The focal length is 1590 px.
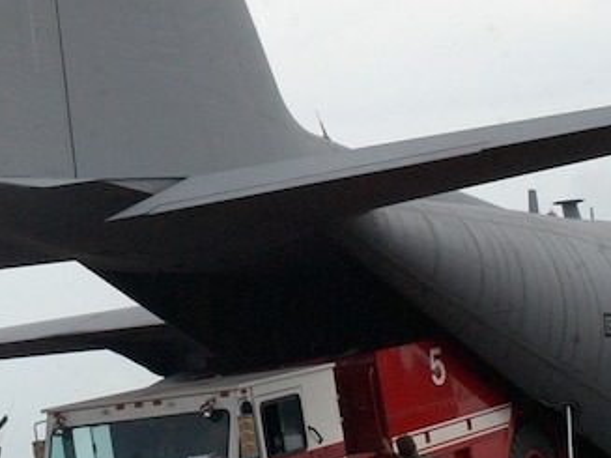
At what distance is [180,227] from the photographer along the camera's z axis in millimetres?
12220

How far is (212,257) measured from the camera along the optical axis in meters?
13.5

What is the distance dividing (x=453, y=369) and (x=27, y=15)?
18.5 feet

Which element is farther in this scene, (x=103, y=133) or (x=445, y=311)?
(x=445, y=311)

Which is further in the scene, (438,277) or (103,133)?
(438,277)

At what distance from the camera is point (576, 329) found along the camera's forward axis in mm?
16363

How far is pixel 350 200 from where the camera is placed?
39.3 feet

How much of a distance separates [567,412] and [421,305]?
7.83ft

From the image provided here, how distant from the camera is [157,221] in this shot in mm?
11895

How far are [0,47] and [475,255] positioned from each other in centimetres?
557

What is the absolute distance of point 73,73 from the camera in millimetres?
12345

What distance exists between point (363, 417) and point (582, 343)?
316cm

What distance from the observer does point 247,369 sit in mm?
15453

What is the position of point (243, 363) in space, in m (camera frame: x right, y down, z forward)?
(-0.60, 1.30, 15.53)

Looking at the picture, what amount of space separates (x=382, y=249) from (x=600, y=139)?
139 inches

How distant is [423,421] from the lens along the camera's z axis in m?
14.7

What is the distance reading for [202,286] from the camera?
1466 centimetres

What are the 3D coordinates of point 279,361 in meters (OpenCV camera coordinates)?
(-0.26, 1.28, 15.54)

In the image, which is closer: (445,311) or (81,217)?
(81,217)

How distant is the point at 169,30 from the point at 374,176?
3.06 m

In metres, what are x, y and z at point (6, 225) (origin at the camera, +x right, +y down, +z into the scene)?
(-2.23, -0.02, 11.77)
